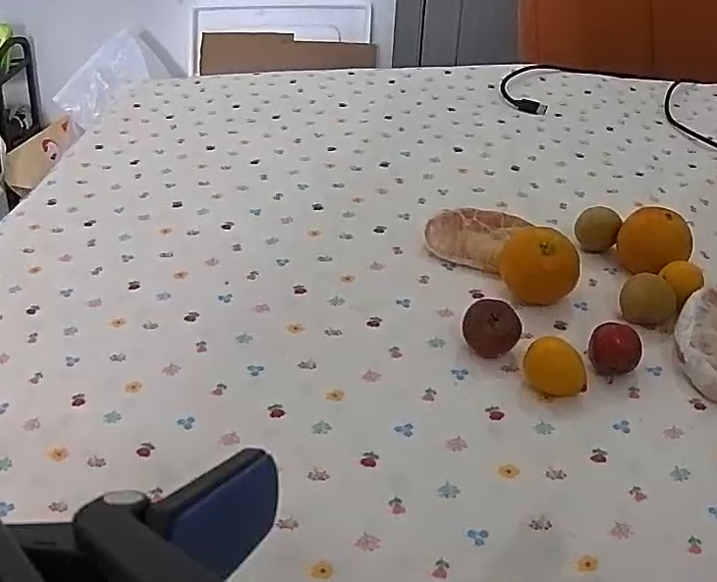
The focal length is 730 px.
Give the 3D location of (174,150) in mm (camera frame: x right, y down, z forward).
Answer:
(-137, -100, 518)

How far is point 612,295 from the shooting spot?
0.365 meters

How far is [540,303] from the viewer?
35.3cm

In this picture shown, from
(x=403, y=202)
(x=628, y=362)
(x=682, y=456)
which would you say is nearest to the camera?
(x=682, y=456)

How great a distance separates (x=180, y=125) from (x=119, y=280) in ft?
0.716

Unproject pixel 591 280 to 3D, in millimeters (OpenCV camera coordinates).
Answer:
(124, -6, 377)

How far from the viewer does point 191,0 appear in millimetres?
1770

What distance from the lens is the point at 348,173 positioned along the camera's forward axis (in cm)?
48.6

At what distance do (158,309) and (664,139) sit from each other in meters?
0.413

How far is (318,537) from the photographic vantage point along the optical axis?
247 mm

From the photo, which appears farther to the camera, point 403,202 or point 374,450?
point 403,202

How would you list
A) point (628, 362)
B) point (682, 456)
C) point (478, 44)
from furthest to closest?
1. point (478, 44)
2. point (628, 362)
3. point (682, 456)

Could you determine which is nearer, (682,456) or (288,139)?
(682,456)

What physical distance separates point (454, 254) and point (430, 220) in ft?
0.166

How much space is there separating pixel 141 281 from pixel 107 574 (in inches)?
12.07

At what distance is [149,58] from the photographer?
5.622ft

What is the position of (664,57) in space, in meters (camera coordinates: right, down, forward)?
(0.380, -0.302, 0.840)

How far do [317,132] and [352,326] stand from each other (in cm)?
24.2

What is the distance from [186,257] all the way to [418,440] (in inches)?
7.14

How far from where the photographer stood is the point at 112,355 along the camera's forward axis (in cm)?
32.9

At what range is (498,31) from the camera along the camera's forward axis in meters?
1.814

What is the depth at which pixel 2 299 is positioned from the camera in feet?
1.197

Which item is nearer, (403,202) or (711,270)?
(711,270)
